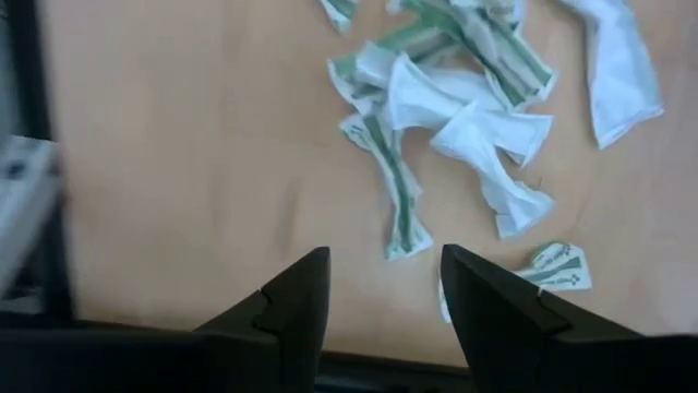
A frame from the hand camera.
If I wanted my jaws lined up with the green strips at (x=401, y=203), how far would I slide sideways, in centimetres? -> 1.6 right
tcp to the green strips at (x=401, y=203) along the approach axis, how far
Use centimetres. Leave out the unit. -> 7.7
